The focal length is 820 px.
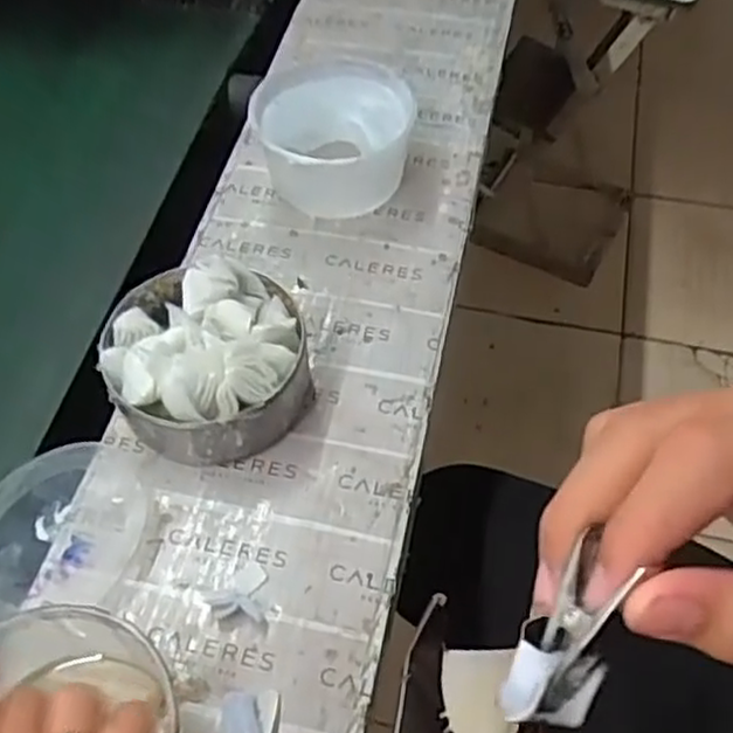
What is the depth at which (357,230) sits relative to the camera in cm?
61.3

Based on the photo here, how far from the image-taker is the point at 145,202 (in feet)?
2.176

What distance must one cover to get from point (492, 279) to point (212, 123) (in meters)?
1.054

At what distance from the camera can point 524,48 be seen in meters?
1.514

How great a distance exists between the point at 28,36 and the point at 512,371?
105.6 centimetres

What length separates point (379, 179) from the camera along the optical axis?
61.1 centimetres

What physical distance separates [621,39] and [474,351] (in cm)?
60.9

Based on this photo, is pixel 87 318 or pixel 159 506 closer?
pixel 159 506

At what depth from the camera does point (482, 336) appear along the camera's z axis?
1.636 meters

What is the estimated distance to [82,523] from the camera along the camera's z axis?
1.581ft

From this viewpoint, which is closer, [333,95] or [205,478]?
[205,478]

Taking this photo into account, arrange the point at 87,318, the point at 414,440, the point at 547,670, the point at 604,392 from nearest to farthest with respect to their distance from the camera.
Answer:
the point at 547,670 → the point at 414,440 → the point at 87,318 → the point at 604,392

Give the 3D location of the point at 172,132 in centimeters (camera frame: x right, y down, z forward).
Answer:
(-17.2, -20.7, 73.7)

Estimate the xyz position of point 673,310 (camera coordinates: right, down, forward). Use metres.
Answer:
(0.624, -0.114, 1.663)

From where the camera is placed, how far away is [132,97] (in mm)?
775

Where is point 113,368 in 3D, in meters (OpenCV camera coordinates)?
(-0.145, 0.001, 0.477)

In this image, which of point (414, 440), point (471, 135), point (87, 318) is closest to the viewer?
point (414, 440)

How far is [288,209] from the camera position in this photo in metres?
0.628

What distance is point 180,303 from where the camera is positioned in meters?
0.529

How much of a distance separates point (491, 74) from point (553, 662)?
0.614 meters

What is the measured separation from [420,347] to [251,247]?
5.94 inches

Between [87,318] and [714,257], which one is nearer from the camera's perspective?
[87,318]

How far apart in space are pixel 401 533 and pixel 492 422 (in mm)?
1119
